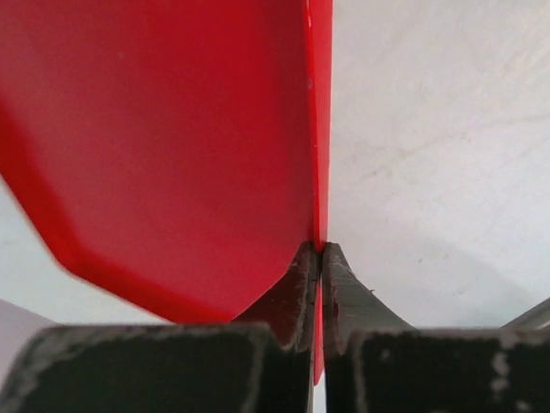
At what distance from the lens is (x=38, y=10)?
0.19 m

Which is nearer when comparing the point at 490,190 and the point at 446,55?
the point at 446,55

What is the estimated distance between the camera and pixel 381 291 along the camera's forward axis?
269 millimetres

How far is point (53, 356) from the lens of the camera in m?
0.04

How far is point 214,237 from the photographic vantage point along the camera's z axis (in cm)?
23.0

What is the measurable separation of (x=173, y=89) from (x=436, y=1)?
11.5cm

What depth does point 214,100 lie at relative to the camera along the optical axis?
0.18m

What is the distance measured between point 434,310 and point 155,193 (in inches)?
7.63

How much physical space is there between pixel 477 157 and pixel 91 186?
212 mm

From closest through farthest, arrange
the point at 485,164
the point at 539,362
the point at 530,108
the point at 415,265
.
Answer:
the point at 539,362 < the point at 530,108 < the point at 485,164 < the point at 415,265

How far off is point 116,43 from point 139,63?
12 millimetres

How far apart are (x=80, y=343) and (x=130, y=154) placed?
0.20 m

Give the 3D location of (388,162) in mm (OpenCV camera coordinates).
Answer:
(59, -23, 206)

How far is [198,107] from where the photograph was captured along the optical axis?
0.18m

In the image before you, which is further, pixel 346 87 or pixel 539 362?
pixel 346 87

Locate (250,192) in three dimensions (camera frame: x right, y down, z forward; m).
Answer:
(-0.011, -0.007, 0.197)

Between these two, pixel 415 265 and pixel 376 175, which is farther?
pixel 415 265

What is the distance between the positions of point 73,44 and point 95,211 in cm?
10.5

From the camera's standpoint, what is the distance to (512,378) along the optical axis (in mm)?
29

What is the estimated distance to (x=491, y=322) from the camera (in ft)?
0.87

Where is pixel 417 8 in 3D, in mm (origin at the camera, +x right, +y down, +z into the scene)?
(57, -80, 157)

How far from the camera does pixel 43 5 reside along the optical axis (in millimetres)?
186

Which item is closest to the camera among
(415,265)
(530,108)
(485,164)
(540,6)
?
(540,6)
